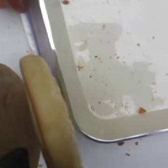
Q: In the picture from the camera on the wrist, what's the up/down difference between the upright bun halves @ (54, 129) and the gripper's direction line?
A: 2 centimetres up
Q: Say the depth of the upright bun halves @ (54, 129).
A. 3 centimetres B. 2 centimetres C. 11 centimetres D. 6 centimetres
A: C.
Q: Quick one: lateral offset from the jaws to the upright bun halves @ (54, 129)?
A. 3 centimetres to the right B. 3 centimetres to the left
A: B.
